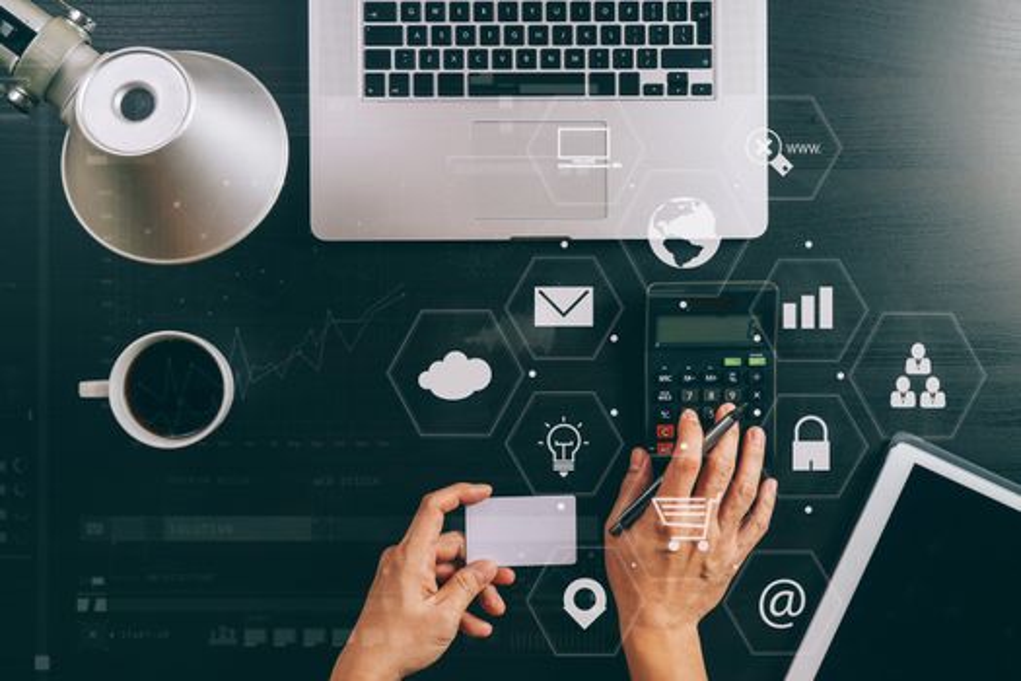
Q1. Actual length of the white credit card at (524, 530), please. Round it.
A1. Estimated 0.08 metres.

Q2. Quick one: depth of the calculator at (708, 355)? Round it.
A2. Looks like 0.97 metres.

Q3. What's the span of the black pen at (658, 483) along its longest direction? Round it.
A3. Approximately 0.14 metres.

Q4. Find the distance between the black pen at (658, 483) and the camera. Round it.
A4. The black pen at (658, 483) sits about 0.97 metres away.

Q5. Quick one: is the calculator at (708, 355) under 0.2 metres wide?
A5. Yep

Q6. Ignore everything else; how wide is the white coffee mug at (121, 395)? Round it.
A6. I'd estimate 0.08 metres.

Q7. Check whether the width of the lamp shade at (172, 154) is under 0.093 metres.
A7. Nope

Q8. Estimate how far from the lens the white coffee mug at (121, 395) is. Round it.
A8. The camera is 0.92 metres from the white coffee mug at (121, 395).

